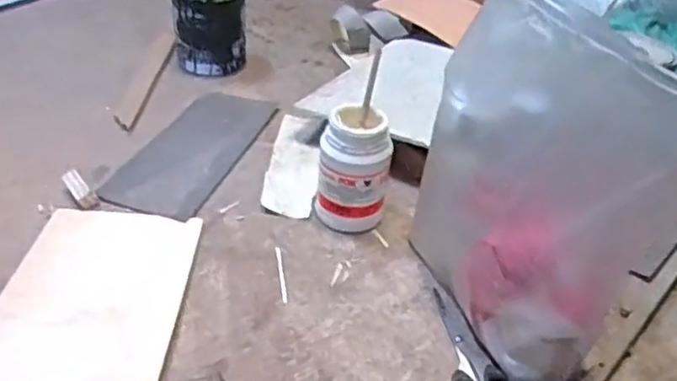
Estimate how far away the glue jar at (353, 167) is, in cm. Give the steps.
Edges: (360, 104), (342, 232)
Actual size ≈ 14.4 cm
Size in pixels = √((360 - 342)² + (232 - 104)²) = 129 px
Focal length ≈ 640 px
Distance = focal length · actual size / size in pixels = 640 · 14.4 / 129 = 71.4 cm
